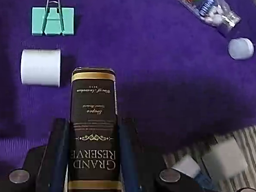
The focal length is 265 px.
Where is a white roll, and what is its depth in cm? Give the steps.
Position in the image: (40, 67)
Opposite edges: (20, 67), (60, 68)
Size in the image = √((60 − 20)² + (68 − 67)²) = 40 px
Actual size ≈ 3.1 cm
Depth = focal length × actual size / size in the image = 265 × 3.1 / 40 = 20.5 cm
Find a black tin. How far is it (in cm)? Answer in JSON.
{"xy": [94, 139], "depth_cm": 11.1}
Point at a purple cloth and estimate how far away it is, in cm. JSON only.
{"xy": [139, 35], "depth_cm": 27.4}
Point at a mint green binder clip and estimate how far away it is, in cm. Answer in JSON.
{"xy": [53, 17], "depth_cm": 25.2}
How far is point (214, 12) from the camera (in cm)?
28.5
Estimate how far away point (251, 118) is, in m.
0.221
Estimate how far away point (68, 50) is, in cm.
24.8
